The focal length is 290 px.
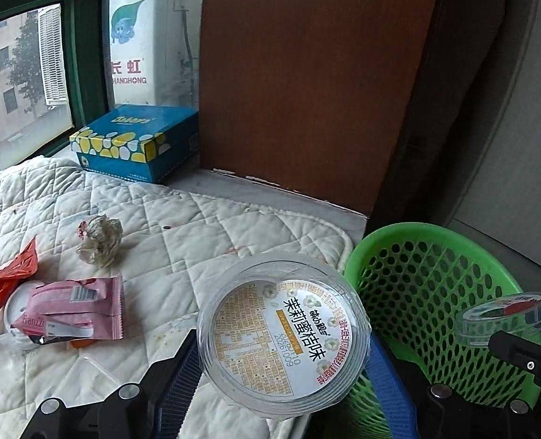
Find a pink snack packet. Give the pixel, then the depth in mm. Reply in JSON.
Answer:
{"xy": [79, 308], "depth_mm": 228}

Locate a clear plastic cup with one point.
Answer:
(283, 336)

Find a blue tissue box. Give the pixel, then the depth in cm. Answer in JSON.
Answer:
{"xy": [137, 141], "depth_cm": 40.0}

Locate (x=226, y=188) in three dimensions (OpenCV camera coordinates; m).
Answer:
(-0.070, -0.050, 0.459)

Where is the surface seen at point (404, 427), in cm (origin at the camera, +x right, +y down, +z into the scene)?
(3.8, 5.7, 6.0)

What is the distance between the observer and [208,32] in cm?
34.7

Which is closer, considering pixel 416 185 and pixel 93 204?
pixel 93 204

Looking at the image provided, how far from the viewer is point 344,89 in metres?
0.333

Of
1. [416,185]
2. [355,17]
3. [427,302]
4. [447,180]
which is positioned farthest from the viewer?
[416,185]

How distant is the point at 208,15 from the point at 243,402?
43.8 centimetres

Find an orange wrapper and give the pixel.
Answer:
(15, 275)

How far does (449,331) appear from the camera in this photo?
365mm

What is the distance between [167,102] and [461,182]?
923 mm

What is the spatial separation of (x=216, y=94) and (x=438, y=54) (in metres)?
0.469

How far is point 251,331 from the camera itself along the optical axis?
0.364 feet

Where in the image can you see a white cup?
[15, 312]

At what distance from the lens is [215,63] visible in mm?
375

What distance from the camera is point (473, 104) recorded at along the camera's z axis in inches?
20.30

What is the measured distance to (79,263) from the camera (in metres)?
0.313

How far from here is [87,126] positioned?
0.476 metres

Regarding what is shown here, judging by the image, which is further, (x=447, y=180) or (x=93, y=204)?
(x=447, y=180)

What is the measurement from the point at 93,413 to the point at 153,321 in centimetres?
21.9

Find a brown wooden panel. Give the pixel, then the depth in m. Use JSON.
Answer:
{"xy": [307, 72], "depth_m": 0.338}
